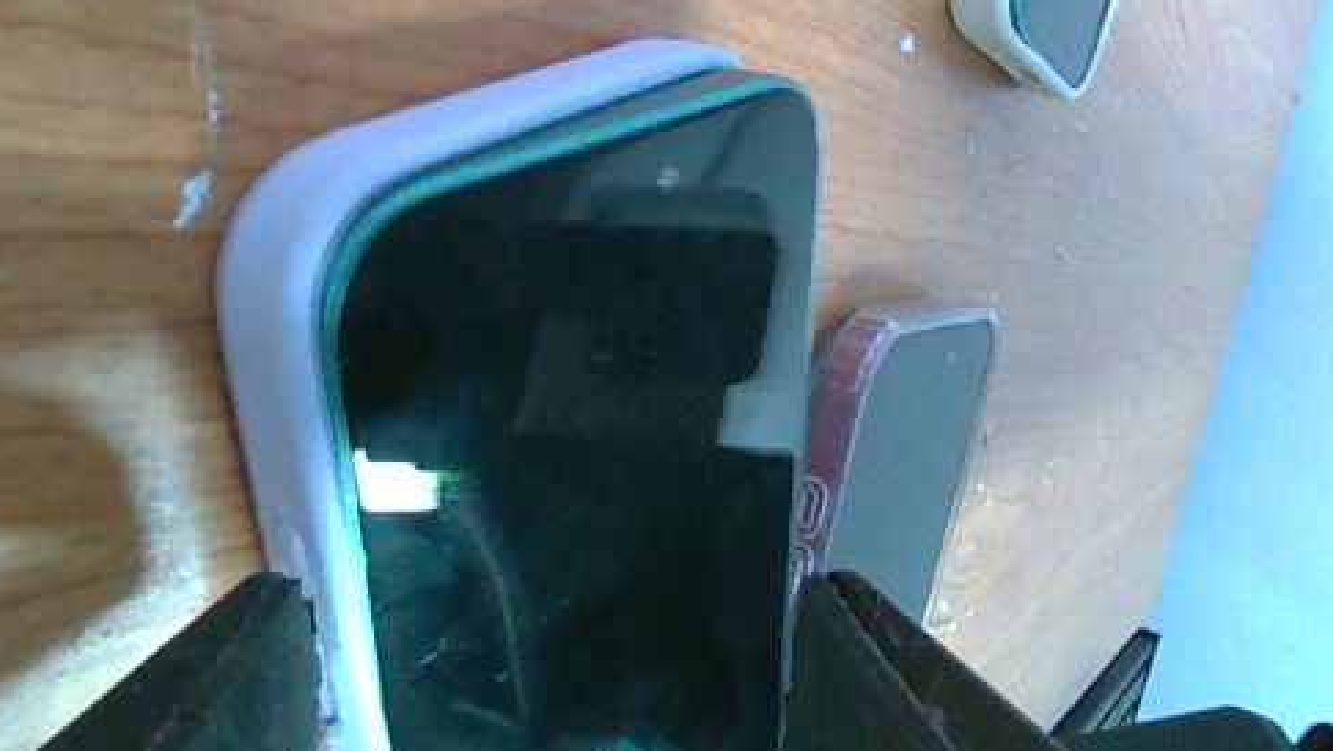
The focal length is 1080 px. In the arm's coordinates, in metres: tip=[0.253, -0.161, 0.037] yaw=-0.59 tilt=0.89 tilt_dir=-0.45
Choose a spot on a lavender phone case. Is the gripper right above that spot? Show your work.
Lavender phone case: at (278, 303)
Spot straight below the gripper: (453, 585)
Offset right in the picture ≈ -0.013 m
Offset up in the picture ≈ 0.032 m
Picture right, in the arm's axes = (cos(yaw), sin(yaw)) = (cos(-0.59), sin(-0.59)) = (0.831, -0.556)
Picture up, in the arm's axes = (-sin(yaw), cos(yaw)) = (0.556, 0.831)
Move = offset right · picture right + offset up · picture up = -0.013 · (0.831, -0.556) + 0.032 · (0.556, 0.831) = (0.007, 0.034) m
New position = tip + move = (0.253, -0.161) + (0.007, 0.034) = (0.260, -0.127) m
Distance to move = √(0.007² + 0.034²) = 0.035 m
Lined up (within 0.02 m)? 0.035 ≥ 0.02, so no
